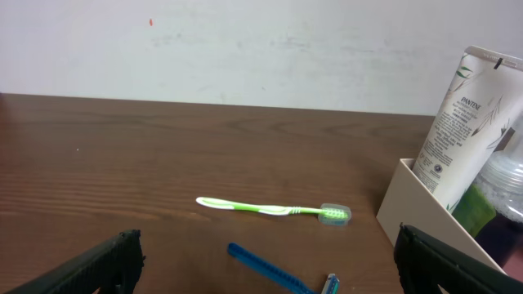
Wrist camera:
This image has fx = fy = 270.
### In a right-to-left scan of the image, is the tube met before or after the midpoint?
before

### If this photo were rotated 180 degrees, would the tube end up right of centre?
no

